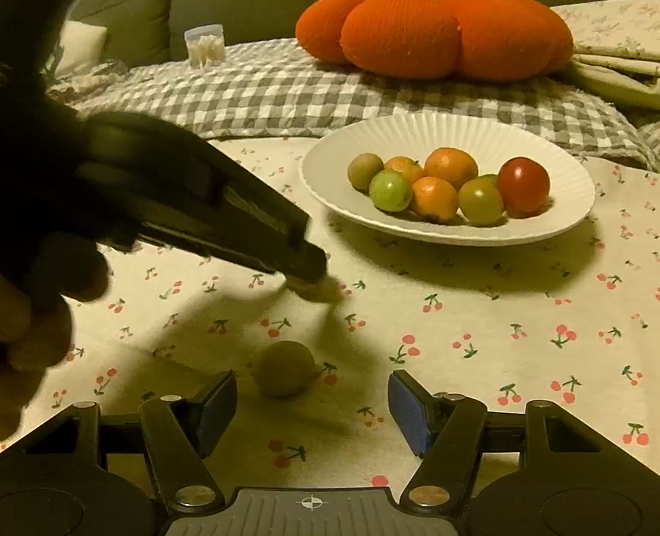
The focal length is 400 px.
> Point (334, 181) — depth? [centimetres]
28.1 centimetres, roughly.
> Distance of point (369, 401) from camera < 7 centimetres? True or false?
false
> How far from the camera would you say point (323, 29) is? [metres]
About 0.404 metres from the camera.
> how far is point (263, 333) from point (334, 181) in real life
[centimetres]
My estimate is 12.7 centimetres.
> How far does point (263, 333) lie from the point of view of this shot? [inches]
8.2 inches.
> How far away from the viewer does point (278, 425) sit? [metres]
Point (278, 425) sits about 0.164 metres away.
